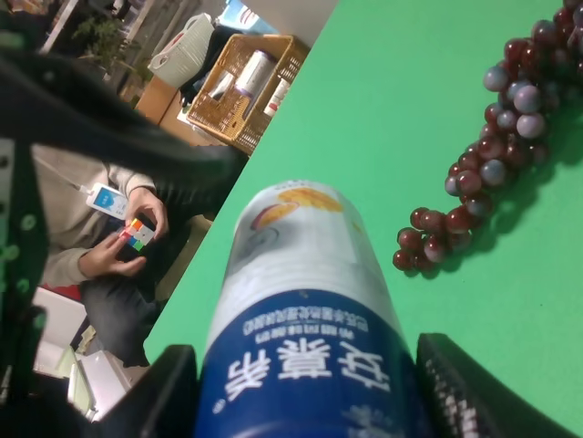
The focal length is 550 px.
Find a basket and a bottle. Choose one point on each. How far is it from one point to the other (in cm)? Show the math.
Basket: at (178, 61), depth ≈ 137.6 cm
Bottle: at (308, 358), depth ≈ 9.0 cm
Difference across the image ≈ 50.6 cm
Depth difference = 137.6 − 9.0 = 128.6 cm
Total distance = √(difference across the image² + depth difference²) = √(50.6² + 128.6²) = 138.2 cm
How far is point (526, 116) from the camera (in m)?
0.378
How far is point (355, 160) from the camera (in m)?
0.573
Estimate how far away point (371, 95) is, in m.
0.603
